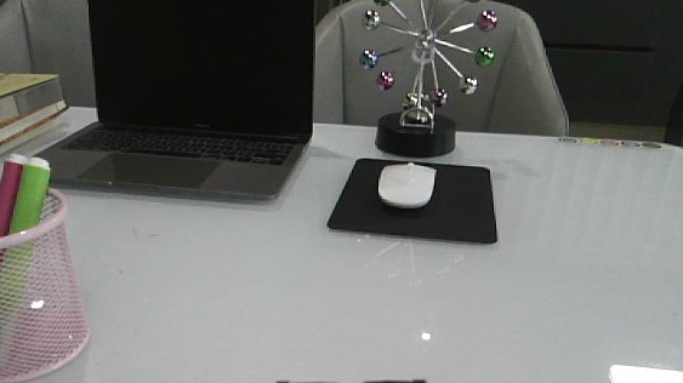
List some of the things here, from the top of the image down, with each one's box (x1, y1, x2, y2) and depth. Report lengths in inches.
black mouse pad: [328, 159, 497, 244]; 24.8 in
white computer mouse: [379, 162, 437, 208]; 24.6 in

